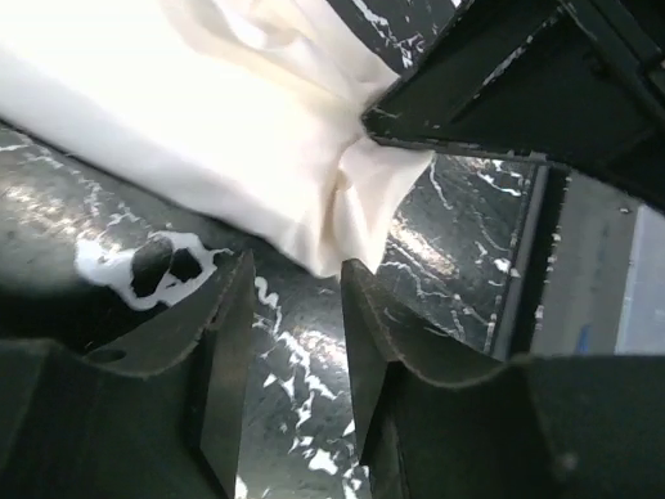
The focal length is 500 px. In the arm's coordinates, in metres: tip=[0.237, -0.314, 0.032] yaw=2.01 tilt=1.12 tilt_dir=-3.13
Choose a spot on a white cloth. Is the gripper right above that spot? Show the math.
White cloth: pixel (138, 28)
Spot straight below the gripper: (260, 269)
Gap right in the image ≈ -0.048 m
Gap up in the image ≈ 0.065 m
Image right, in the arm's axes = (cos(yaw), sin(yaw)) = (cos(2.01), sin(2.01)) = (-0.425, 0.905)
Image up, in the arm's axes = (-sin(yaw), cos(yaw)) = (-0.905, -0.425)
Move = gap right * image right + gap up * image up = -0.048 * (-0.425, 0.905) + 0.065 * (-0.905, -0.425) = (-0.038, -0.071) m
New position = tip + move = (0.237, -0.314) + (-0.038, -0.071) = (0.199, -0.385) m
Length of the move = sqrt((-0.038)^2 + (-0.071)^2) = 0.081 m
Lined up (within 0.02 m)? 0.081 >= 0.02, so no
